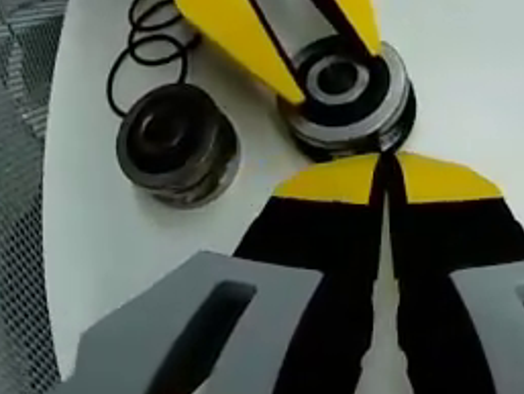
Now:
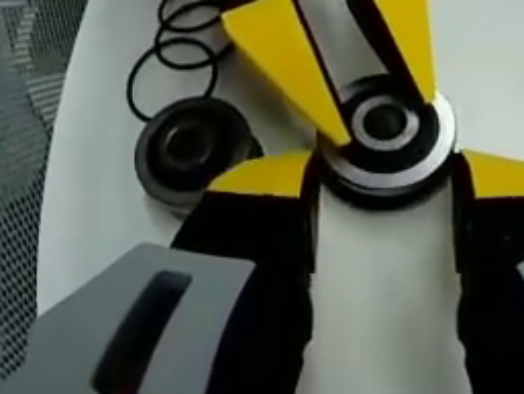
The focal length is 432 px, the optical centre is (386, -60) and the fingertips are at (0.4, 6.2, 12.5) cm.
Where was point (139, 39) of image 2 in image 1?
[114, 43]
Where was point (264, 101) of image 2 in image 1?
[231, 79]
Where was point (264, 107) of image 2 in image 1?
[231, 85]
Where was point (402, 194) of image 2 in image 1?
[358, 145]
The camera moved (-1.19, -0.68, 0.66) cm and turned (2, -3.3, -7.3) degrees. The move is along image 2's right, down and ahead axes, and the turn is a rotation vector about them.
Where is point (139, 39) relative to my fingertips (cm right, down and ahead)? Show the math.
In image 1: (114, 43)
Lens distortion: too large to triangulate
Depth by eye ≈ 17.3 cm
Right of the camera ≈ -11.4 cm
Down from the camera ≈ 4.6 cm
From the fingertips = (right, down, depth) − fingertips = (-11.4, 4.6, 17.3) − (0.4, 6.2, 12.5) = (-11.8, -1.6, 4.8) cm
Would closing now pinch that exact spot? no
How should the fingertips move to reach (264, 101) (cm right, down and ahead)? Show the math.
In image 1: (231, 79)
Lens distortion: too large to triangulate
Depth by eye ≈ 14.7 cm
Right of the camera ≈ -4.5 cm
Down from the camera ≈ 5.9 cm
From the fingertips = (right, down, depth) − fingertips = (-4.5, 5.9, 14.7) − (0.4, 6.2, 12.5) = (-4.9, -0.3, 2.2) cm
Would closing now pinch that exact spot? no
